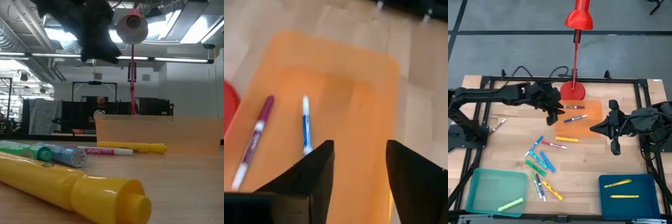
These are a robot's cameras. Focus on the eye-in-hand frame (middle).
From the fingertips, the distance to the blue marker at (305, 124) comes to 21.6 centimetres.
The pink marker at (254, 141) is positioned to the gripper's left.
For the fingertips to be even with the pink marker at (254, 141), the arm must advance 16.5 centimetres.
